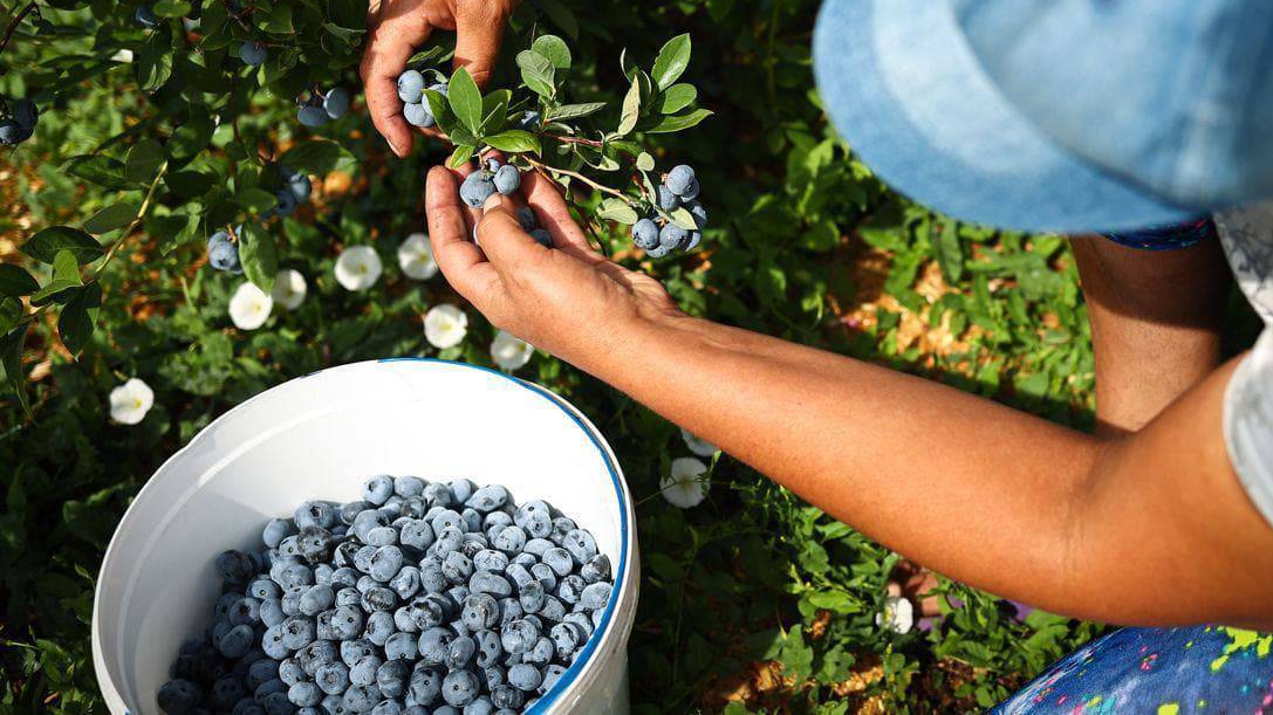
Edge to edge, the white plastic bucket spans 11 in.
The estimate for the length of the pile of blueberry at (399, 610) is 9 in.
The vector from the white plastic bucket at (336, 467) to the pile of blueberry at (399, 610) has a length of 5 in.
